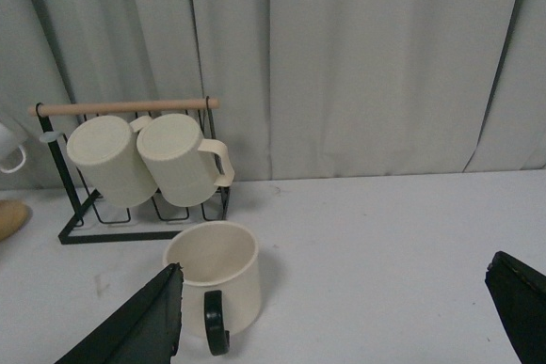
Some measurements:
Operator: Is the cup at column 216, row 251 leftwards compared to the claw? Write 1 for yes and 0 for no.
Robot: 1
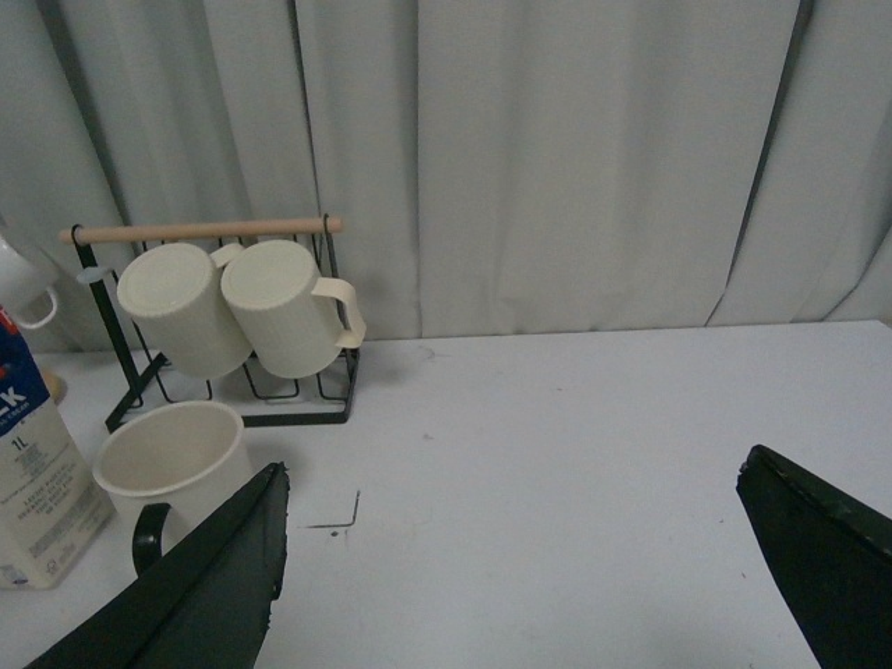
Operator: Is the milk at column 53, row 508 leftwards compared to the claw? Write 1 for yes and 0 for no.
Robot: 1
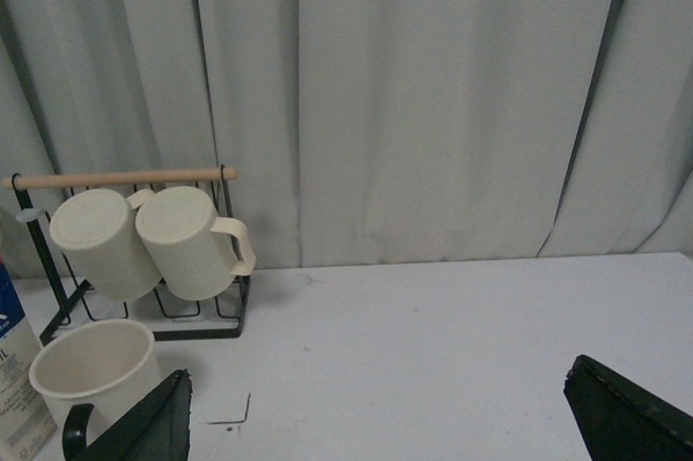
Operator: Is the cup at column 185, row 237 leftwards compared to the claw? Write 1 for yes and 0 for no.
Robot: 1
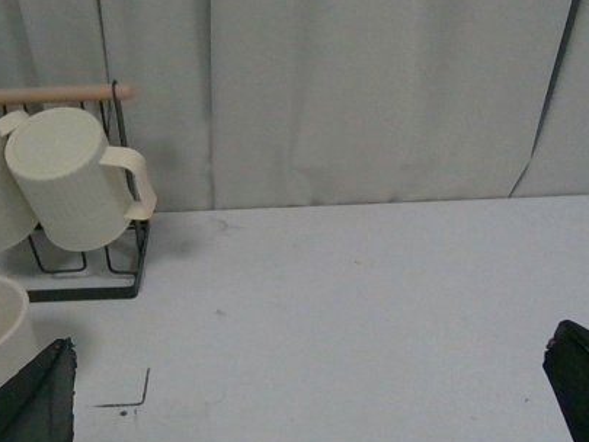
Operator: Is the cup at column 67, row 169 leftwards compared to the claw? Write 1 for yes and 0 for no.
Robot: 1
